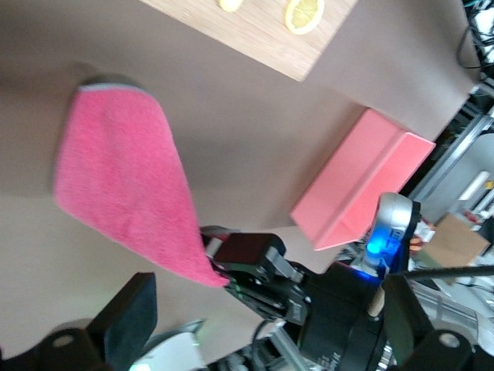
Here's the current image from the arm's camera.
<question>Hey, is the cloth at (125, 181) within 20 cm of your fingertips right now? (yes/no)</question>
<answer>No</answer>
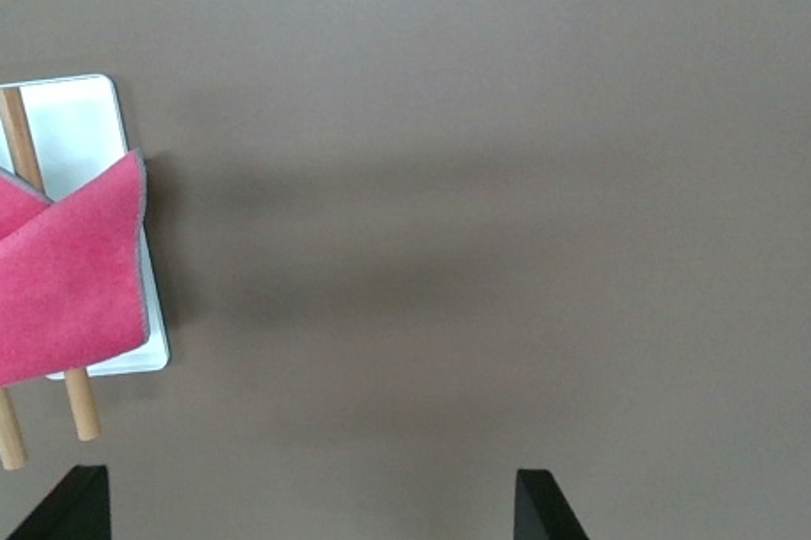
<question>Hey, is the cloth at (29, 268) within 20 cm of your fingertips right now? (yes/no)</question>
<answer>No</answer>
